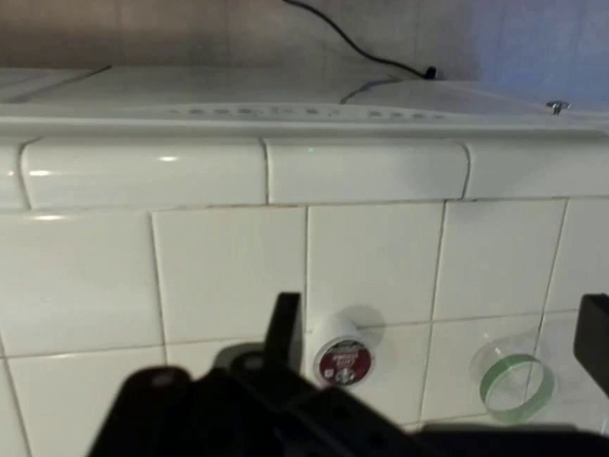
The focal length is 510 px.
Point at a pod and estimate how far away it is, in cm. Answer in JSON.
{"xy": [343, 361], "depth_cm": 39.6}
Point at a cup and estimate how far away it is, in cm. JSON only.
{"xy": [517, 389], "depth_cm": 48.0}
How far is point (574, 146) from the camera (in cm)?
42.7
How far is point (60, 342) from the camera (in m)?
0.385
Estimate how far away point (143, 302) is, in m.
0.387
